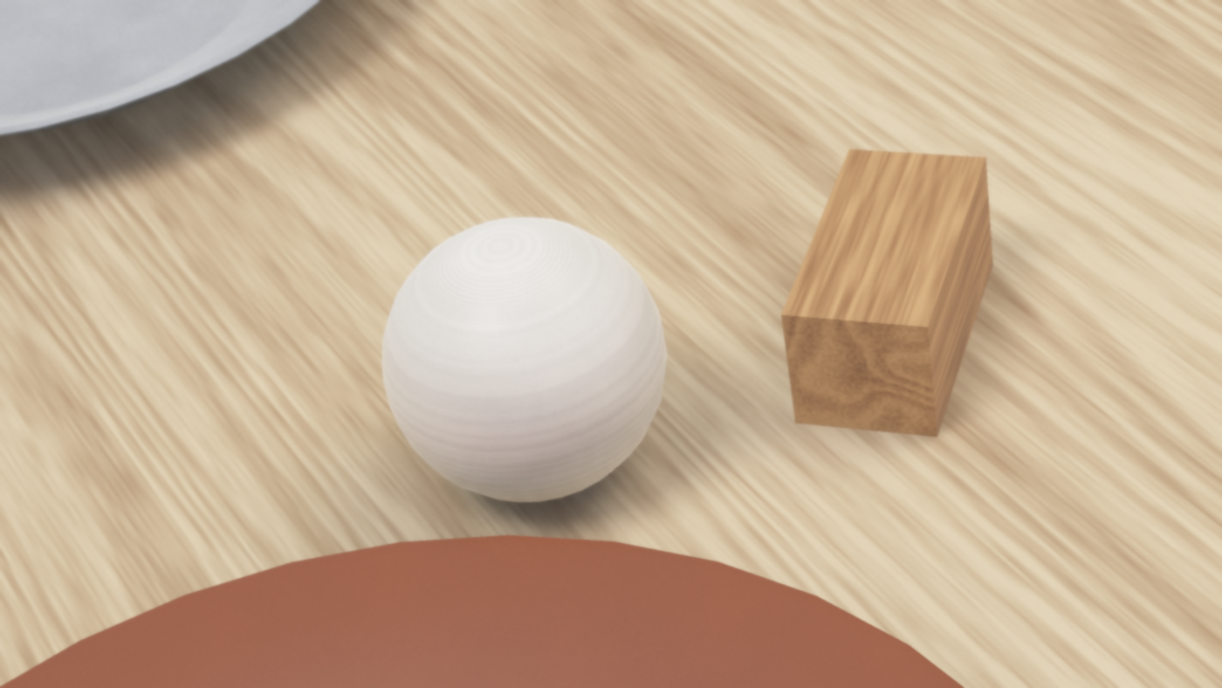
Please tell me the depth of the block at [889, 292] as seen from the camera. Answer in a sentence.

The block at [889, 292] has a depth from the camera of 0.498 m.

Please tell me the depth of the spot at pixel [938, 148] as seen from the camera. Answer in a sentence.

The spot at pixel [938, 148] has a depth from the camera of 0.582 m.

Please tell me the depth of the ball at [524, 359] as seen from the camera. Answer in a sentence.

The ball at [524, 359] has a depth from the camera of 0.471 m.

